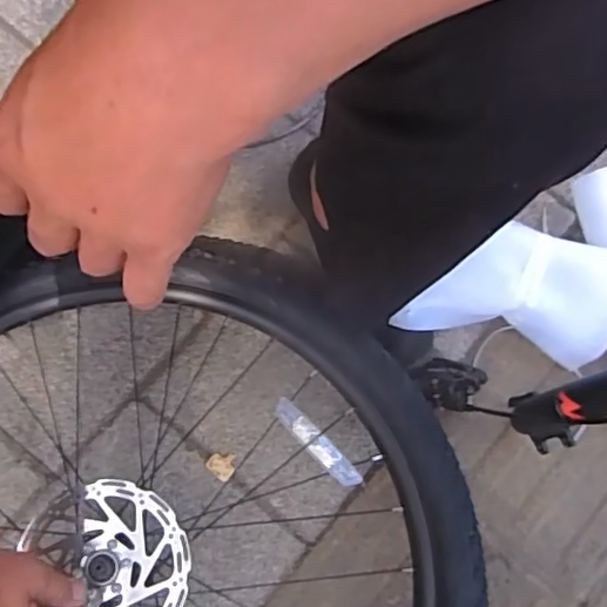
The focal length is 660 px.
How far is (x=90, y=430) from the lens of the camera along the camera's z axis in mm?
690

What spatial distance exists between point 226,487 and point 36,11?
642mm

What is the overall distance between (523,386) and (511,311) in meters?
0.089

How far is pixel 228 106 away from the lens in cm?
24.0

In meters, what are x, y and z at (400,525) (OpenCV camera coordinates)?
(0.098, 0.231, 0.670)

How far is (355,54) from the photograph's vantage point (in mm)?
255

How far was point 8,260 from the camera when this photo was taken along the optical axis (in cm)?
67.6

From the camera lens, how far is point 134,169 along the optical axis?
258mm

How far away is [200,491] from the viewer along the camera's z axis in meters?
0.666

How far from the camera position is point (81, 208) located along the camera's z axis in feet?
0.907

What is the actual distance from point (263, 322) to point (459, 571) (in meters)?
0.302

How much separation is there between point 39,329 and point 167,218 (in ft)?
1.665

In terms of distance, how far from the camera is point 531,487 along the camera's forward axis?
710mm

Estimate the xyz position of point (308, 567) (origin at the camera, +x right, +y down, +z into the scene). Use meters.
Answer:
(0.003, 0.275, 0.660)

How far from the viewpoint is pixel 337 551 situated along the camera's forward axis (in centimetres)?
66.6

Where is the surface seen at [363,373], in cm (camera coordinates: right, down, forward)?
(5.6, 7.3, 65.7)

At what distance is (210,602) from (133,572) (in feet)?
0.384

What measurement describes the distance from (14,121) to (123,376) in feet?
1.591
